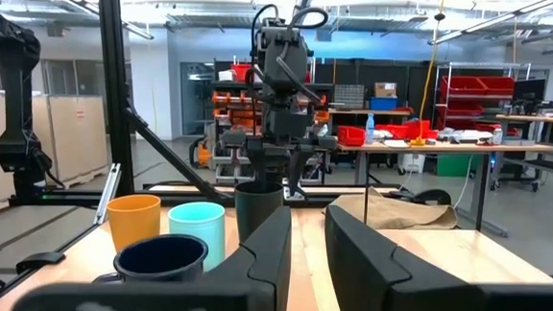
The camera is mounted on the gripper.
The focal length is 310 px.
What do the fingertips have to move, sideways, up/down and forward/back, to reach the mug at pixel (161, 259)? 0.156 m left / 0.192 m down / 0.227 m forward
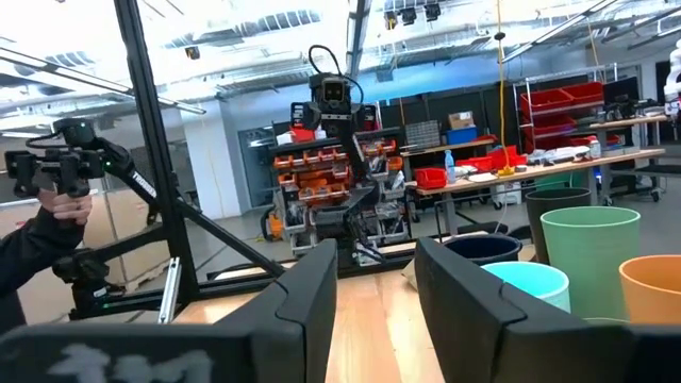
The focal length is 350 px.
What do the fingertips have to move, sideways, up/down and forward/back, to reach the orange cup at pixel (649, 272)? 0.242 m right / 0.104 m down / 0.144 m forward
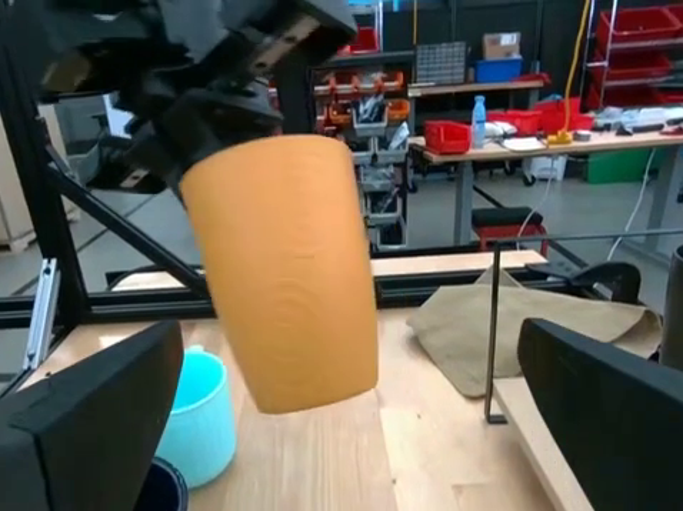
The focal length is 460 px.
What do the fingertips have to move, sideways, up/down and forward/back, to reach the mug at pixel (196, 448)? 0.097 m left / 0.214 m down / 0.192 m forward
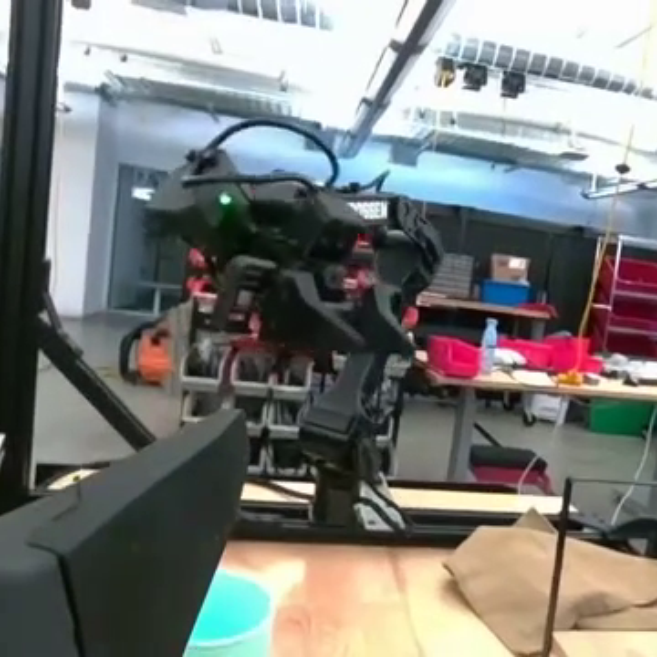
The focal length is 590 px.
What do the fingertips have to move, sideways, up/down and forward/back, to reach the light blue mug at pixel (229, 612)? 0.137 m left / 0.282 m down / 0.229 m forward
